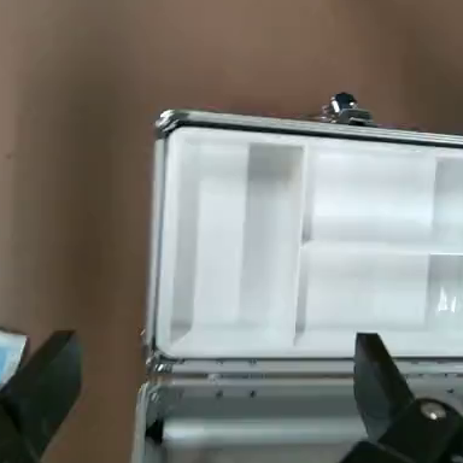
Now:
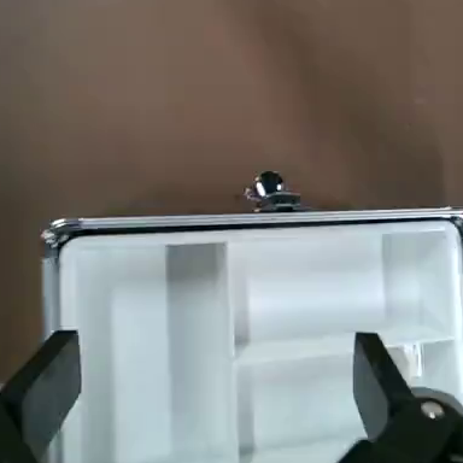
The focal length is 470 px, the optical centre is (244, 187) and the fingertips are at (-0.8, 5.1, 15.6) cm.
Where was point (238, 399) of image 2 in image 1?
[299, 282]
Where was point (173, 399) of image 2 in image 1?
[242, 274]
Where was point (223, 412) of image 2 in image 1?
[284, 292]
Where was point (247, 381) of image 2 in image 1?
[306, 269]
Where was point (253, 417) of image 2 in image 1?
[307, 300]
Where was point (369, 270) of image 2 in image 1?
[423, 187]
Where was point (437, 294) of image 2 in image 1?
out of view
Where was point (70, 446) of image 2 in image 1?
[163, 301]
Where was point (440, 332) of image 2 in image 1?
out of view
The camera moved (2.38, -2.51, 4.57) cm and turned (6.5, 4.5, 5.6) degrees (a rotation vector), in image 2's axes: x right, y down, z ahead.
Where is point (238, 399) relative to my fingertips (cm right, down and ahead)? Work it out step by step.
In image 1: (299, 282)
Lens distortion: small
Corrected for the turn = (299, 282) rotated by (-6.5, -4.5, -5.6) degrees = (275, 334)
Shift in y = 334 - 399 = -65 px
Pixels from centre = 334 - 187 = 147 px
Depth = (focal length · move down - pixels from centre · move ahead) / shift = (470 · (-2.51) - 147 · 4.57) / (-65) = (-1179.7 - 671.79) / (-65) = -1851.49 / (-65) = 28.5 cm
Right of the camera = (x - centre x) · depth / focal length = (238 - 244) · 28.5 / 470 = -0.4 cm
Down from the camera = (y - centre y) · depth / focal length = (399 - 187) · 28.5 / 470 = 12.9 cm
From the fingertips = (right, down, depth) - fingertips = (-0.4, 12.9, 28.5) - (-0.8, 5.1, 15.6) = (0.4, 7.8, 12.9) cm
Between the fingers? no
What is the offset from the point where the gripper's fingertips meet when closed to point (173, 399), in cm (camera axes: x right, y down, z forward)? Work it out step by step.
In image 1: (242, 274)
Lens distortion: small
Corrected for the turn = (242, 274) rotated by (-6.5, -4.5, -5.6) degrees = (216, 332)
Shift in y = 332 - 399 = -67 px
Pixels from centre = 332 - 187 = 145 px
Depth = (focal length · move down - pixels from centre · move ahead) / shift = (470 · (-2.51) - 145 · 4.57) / (-67) = (-1179.7 - 662.65) / (-67) = -1842.35 / (-67) = 27.5 cm
Right of the camera = (x - centre x) · depth / focal length = (173 - 244) · 27.5 / 470 = -4.2 cm
Down from the camera = (y - centre y) · depth / focal length = (399 - 187) · 27.5 / 470 = 12.4 cm
From the fingertips = (right, down, depth) - fingertips = (-4.2, 12.4, 27.5) - (-0.8, 5.1, 15.6) = (-3.4, 7.3, 11.9) cm
Between the fingers? no
